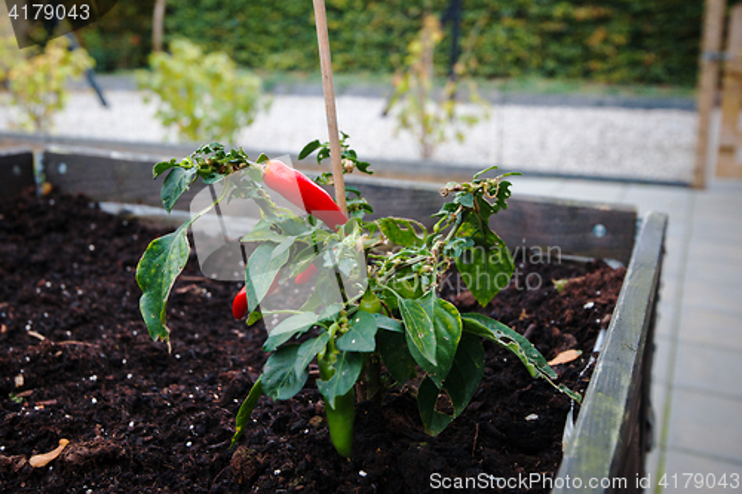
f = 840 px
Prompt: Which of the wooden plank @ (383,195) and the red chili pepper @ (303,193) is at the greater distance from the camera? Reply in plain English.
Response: The wooden plank is further.

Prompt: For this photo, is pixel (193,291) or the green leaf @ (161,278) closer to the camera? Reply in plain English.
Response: The green leaf @ (161,278) is in front.

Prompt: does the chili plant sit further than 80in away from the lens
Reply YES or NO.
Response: NO.

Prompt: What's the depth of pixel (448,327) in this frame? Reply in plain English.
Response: Its depth is about 32.5in.

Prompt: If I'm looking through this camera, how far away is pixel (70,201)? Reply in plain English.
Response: Maybe 64.5in.

